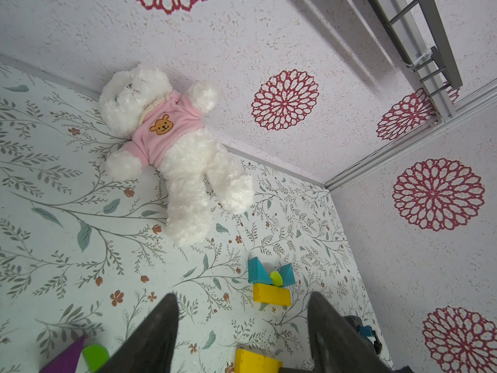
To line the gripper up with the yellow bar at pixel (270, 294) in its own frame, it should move 4.6 cm right and 27.2 cm down.
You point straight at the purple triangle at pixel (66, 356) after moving 18.2 cm left and 15.4 cm down.
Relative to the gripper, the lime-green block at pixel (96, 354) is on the left.
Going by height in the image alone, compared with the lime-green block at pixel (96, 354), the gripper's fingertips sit higher.
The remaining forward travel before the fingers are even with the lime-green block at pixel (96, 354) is 6.6 cm.
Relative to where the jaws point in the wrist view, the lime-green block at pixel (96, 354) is 17.8 cm down.
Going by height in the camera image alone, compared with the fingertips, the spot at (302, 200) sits higher.
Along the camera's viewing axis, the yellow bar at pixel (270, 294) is 40.3 cm out.
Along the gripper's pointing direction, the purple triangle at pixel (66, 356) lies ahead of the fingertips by 5.2 cm.
